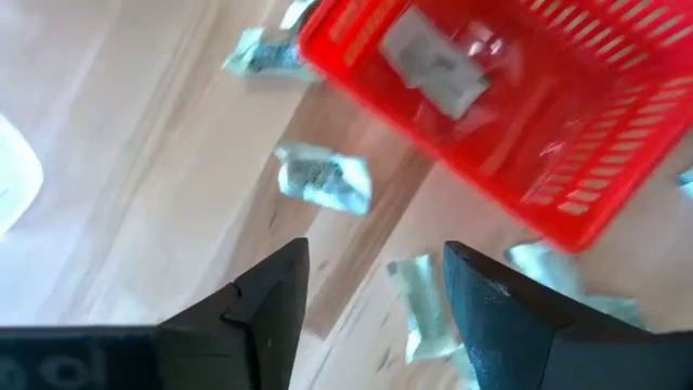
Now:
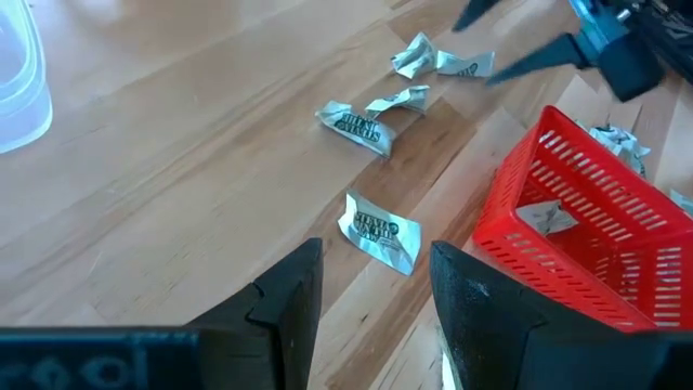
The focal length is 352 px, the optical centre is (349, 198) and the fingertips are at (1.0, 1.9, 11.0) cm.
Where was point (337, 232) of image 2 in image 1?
[279, 192]
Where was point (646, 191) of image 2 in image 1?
out of view
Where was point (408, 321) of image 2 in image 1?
[370, 259]
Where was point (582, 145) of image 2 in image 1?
out of view
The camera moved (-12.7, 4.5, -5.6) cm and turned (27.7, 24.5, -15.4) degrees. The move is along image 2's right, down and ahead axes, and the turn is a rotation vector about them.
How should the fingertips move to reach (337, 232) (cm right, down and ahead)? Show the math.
Match in image 1: (279, 192)
Lens distortion: small
Without the rotation = (279, 192) rotated by (-27.7, -24.5, 15.4) degrees = (51, 343)
Parallax in x = 51 − 337 = -286 px
Pixels from centre = 51 − 349 = -298 px
Depth = (focal length × move right − pixels from centre × move ahead) ÷ parallax = (352 × (-12.7) − (-298) × (-5.6)) ÷ (-286) = (-4470.4 − 1668.8) ÷ (-286) = -6139.2 ÷ (-286) = 21.5 cm
Right of the camera = (x − centre x) × depth ÷ focal length = (337 − 349) × 21.5 ÷ 352 = -0.7 cm
Down from the camera = (y − centre y) × depth ÷ focal length = (232 − 198) × 21.5 ÷ 352 = 2.1 cm
Offset = (right, down, depth) − fingertips = (-0.7, 2.1, 21.5) − (1.0, 1.9, 11.0) = (-1.7, 0.2, 10.5) cm
Between the fingers? no
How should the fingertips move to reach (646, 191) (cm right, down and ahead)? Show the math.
Match in image 1: out of view, so can't triangulate
Estimated depth ≈ 26.0 cm
Right of the camera ≈ 22.3 cm
Down from the camera ≈ -0.5 cm
Offset = (right, down, depth) − fingertips = (22.3, -0.5, 26.0) − (1.0, 1.9, 11.0) = (21.3, -2.4, 15.0) cm
Between the fingers? no
